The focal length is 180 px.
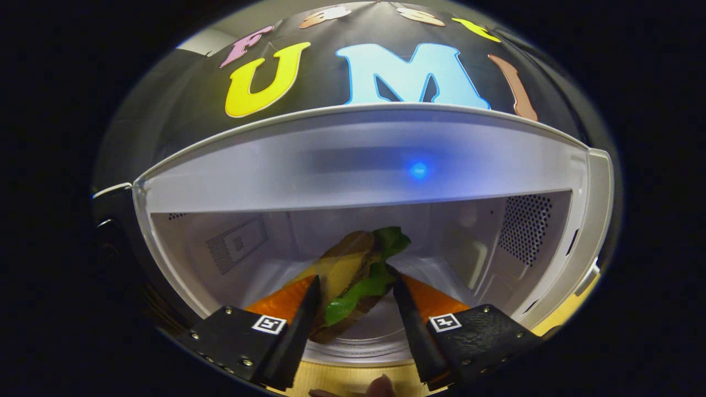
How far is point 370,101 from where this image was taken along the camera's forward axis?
331 mm

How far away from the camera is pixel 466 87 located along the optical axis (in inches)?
10.94

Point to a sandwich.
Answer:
[353, 275]

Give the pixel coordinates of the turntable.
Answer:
[364,336]

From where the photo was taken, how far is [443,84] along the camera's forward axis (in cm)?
28.8

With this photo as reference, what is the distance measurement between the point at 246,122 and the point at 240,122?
0.03 metres

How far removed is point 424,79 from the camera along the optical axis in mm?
293

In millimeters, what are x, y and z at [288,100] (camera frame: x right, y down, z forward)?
(-174, -303, 354)

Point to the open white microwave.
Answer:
[364, 160]

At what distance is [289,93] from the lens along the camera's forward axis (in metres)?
0.35

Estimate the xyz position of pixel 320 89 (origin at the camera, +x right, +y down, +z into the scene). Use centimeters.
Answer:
(-8.9, -31.8, 34.0)

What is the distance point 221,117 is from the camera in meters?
0.38

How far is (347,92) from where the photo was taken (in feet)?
1.10

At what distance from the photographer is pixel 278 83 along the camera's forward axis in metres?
0.34
